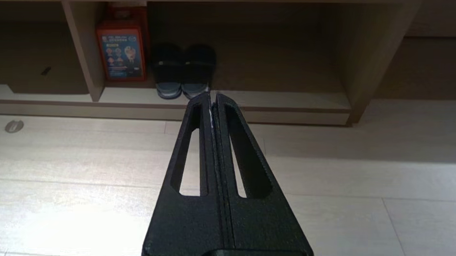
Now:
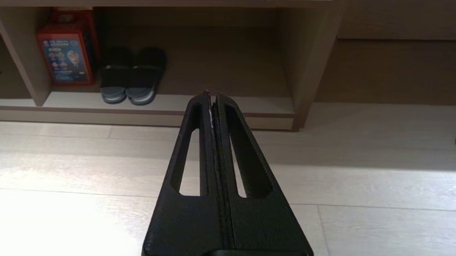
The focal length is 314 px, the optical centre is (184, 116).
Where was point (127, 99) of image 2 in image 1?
[183, 95]
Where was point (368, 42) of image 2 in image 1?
[409, 39]
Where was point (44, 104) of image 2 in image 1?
[100, 100]
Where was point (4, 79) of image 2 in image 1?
[56, 75]
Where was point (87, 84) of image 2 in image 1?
[141, 80]
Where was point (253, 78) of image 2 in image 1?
[304, 74]
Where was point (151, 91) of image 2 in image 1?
[207, 86]
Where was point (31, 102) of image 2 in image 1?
[87, 98]
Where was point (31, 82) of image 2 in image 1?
[91, 78]
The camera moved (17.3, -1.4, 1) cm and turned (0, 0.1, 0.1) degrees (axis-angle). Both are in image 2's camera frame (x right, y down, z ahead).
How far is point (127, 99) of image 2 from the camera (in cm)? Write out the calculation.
Match in image 1: (183, 95)
Lens distortion: small
With the camera's turn undone = (183, 95) rotated by (0, -0.1, -0.1) degrees = (182, 95)
Disparity in x = 182 − 127 = 55 px
Pixels from centre = 182 − 184 = -2 px
Depth = (focal length × move right − pixels from centre × move ahead) ÷ disparity = (314 × 17.3 − (-2) × 1) ÷ 55 = (5432.2 − (-2)) ÷ 55 = 5434.2 ÷ 55 = 98.8 cm
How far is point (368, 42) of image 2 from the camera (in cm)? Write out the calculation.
Match in image 1: (409, 39)
Lens distortion: small
With the camera's turn undone = (409, 39) rotated by (0, -0.1, -0.1) degrees = (408, 39)
Disparity in x = 408 − 368 = 40 px
Pixels from centre = 408 − 184 = 224 px
Depth = (focal length × move right − pixels from centre × move ahead) ÷ disparity = (314 × 17.3 − 224 × 1) ÷ 40 = (5432.2 − 224) ÷ 40 = 5208.2 ÷ 40 = 130.2 cm
